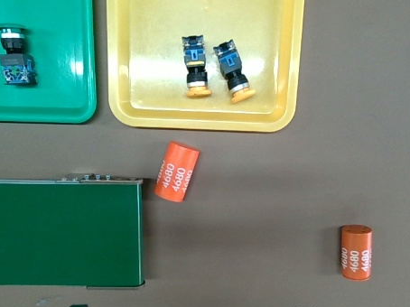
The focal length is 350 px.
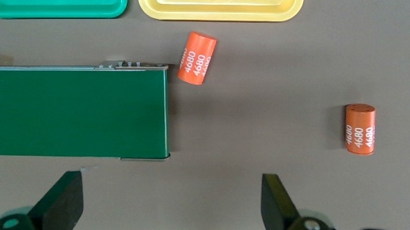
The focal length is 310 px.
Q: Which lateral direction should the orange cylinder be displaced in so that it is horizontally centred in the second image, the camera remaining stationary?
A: Left
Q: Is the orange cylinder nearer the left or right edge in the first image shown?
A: Right
